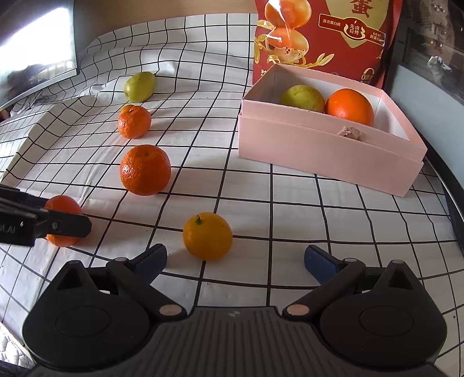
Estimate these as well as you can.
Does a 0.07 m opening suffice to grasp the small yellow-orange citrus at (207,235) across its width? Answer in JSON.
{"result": true}
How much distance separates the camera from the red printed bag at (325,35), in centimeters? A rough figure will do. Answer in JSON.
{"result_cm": 26}
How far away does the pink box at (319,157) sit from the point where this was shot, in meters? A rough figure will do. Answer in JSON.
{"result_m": 0.20}
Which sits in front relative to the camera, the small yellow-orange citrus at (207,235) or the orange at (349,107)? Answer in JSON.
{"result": "small yellow-orange citrus"}
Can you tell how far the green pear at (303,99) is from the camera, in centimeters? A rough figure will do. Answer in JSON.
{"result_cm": 24}
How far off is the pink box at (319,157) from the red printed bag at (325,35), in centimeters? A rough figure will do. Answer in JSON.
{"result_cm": 24}
